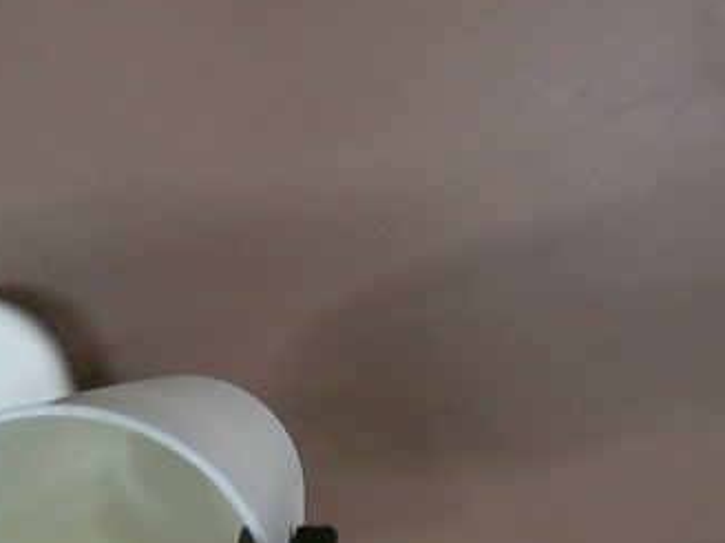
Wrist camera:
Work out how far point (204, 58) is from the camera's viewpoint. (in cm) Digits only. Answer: 27.2
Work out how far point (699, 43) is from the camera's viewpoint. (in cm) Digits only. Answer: 26.7
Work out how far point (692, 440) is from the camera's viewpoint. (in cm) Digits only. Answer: 27.9
